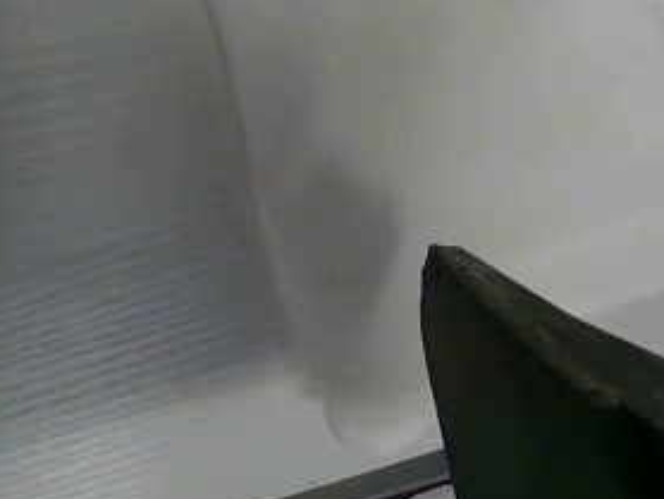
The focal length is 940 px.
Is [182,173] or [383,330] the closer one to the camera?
[182,173]

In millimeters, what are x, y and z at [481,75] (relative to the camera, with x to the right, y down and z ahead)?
(25, -30, 162)

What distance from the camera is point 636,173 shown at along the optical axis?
19.7 cm

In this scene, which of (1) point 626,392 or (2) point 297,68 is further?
(2) point 297,68

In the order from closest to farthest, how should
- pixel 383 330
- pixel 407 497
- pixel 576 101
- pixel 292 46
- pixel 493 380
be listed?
1. pixel 493 380
2. pixel 292 46
3. pixel 576 101
4. pixel 383 330
5. pixel 407 497

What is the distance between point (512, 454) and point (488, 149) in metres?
0.077

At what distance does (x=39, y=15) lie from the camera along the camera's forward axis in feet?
0.401

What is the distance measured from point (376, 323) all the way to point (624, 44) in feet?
0.241

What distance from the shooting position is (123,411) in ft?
0.626

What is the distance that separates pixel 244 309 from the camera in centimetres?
18.2

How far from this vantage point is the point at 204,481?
0.221 metres

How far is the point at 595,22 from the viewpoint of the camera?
6.45 inches

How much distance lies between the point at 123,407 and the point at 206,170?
6.2 centimetres

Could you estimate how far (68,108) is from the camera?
0.135 m

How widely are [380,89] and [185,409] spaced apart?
83 mm

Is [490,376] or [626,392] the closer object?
[626,392]

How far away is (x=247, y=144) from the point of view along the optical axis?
6.02 inches

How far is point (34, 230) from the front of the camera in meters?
0.149

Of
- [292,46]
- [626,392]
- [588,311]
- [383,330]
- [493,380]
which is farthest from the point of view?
[588,311]

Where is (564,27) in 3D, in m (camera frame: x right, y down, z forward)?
(0.039, -0.037, 0.162)

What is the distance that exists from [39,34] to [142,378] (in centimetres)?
8.3

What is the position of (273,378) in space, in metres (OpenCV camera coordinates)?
(-0.013, 0.027, 0.202)
